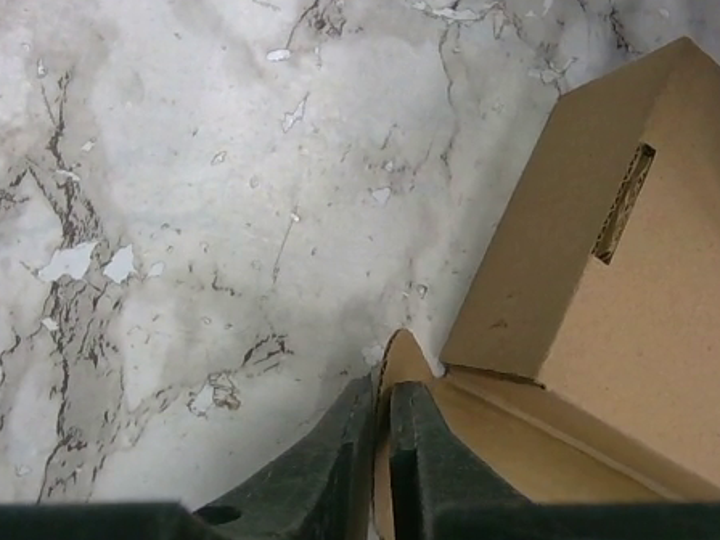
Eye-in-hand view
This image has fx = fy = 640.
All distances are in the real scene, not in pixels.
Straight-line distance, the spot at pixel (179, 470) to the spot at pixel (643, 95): 15 cm.
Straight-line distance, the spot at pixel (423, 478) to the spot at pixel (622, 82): 13 cm.
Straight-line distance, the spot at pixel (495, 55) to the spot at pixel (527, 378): 10 cm.
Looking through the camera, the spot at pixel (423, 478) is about 8 cm away.
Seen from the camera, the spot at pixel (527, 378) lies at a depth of 14 cm.
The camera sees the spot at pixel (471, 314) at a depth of 17 cm.
